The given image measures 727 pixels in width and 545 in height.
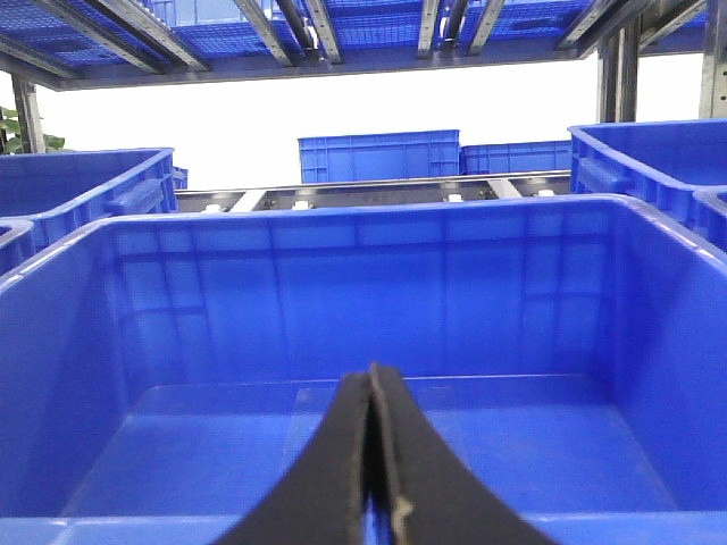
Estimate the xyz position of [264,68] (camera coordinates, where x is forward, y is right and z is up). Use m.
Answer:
(2.029, -0.346, 0.690)

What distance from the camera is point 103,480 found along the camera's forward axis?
40.4cm

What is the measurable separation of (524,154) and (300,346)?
151.3 centimetres

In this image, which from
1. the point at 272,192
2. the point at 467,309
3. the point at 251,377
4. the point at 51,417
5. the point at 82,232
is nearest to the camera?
the point at 51,417

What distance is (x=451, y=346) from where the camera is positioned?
0.483 m

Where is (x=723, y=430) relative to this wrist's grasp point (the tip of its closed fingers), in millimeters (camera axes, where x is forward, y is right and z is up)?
(192, 196, -62)

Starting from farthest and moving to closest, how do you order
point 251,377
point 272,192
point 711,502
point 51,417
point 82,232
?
point 272,192 > point 251,377 > point 82,232 > point 51,417 > point 711,502

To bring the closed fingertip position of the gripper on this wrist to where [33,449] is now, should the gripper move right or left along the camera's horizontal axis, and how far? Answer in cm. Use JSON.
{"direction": "left", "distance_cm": 20.6}

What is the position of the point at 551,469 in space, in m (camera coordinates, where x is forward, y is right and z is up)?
(0.395, 0.134, -0.147)

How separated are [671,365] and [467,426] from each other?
153mm

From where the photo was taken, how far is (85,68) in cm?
199.7

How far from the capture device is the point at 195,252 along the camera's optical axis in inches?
18.08

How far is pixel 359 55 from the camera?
203.3 centimetres

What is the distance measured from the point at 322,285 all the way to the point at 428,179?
72.9 centimetres

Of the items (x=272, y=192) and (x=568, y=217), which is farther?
(x=272, y=192)

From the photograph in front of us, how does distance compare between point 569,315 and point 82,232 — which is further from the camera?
point 569,315

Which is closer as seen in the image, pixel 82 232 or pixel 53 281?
pixel 53 281

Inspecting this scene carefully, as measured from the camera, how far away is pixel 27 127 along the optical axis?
1.974 m

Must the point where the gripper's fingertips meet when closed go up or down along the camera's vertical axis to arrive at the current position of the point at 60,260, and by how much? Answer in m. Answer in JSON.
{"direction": "up", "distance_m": 0.031}

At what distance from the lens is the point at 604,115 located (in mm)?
1841

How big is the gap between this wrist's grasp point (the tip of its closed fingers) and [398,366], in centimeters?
38.1

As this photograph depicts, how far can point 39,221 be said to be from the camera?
1.564 feet

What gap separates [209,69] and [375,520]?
211.8cm

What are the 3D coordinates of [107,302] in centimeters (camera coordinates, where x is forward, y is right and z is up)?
(45.0, -20.2, -3.4)

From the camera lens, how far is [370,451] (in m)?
0.092

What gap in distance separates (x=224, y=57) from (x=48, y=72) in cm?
59.6

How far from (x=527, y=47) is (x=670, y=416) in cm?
193.0
